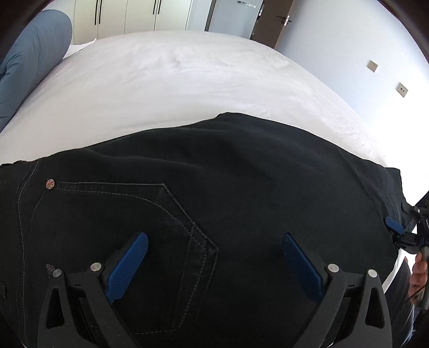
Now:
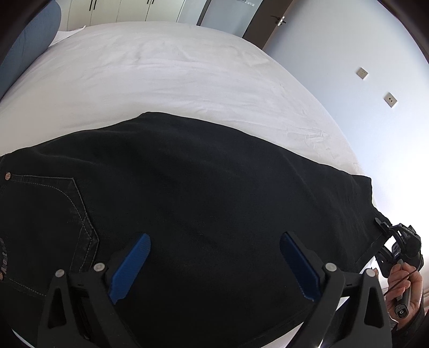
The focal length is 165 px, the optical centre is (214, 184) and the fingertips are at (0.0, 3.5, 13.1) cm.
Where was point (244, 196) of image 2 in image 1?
[327, 189]
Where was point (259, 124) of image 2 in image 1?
[312, 124]
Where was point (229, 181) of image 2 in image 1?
[315, 176]
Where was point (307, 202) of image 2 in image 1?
[363, 192]
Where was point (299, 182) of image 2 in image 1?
[355, 176]
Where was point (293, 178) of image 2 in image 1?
[351, 172]
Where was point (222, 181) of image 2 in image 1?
[310, 177]
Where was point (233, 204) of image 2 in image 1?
[321, 197]
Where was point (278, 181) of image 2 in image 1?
[343, 175]
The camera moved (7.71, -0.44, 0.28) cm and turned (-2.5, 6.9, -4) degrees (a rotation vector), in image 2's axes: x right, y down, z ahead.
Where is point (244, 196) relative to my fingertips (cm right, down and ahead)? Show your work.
In image 1: (327, 189)
Lens distortion: too large to triangulate
Estimated depth: about 16.6 cm
Right of the camera = (x - centre x) * depth / focal length = (244 - 214) * 16.6 / 165 = 3.0 cm
Down from the camera = (y - centre y) * depth / focal length = (196 - 184) * 16.6 / 165 = 1.2 cm
Offset = (right, down, depth) - fingertips = (3.0, 1.2, 16.6) - (0.0, 3.5, 13.1) = (3.0, -2.3, 3.5) cm
If I closed now, would that point be between the fingertips? no
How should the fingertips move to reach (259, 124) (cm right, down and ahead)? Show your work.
In image 1: (312, 124)
Lens distortion: too large to triangulate
Estimated depth: about 26.4 cm
Right of the camera: about 7.8 cm
Down from the camera: about -10.5 cm
Offset = (right, down, depth) - fingertips = (7.8, -10.5, 26.4) - (0.0, 3.5, 13.1) = (7.8, -14.0, 13.3) cm
If I closed now, would that point be between the fingertips? no
